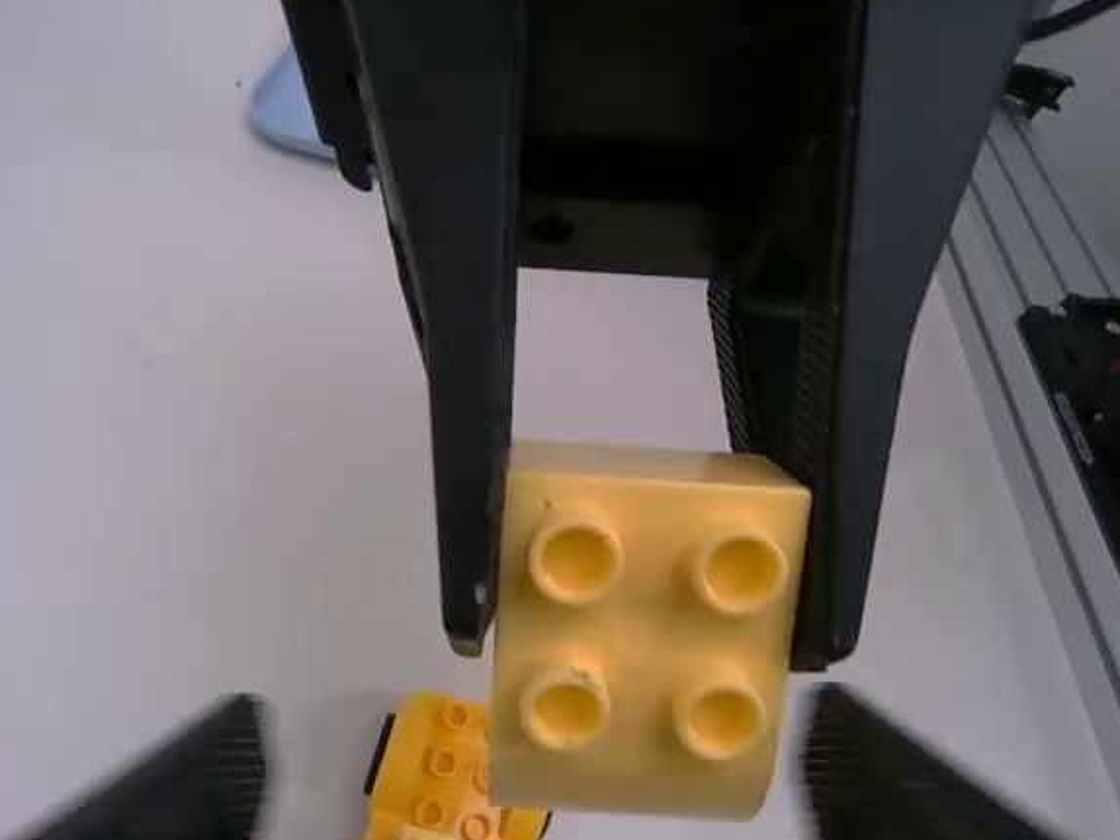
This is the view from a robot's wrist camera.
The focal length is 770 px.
how wide would u say the yellow block seen at (653, 633) is
[m] Reply in plain English.
0.032 m
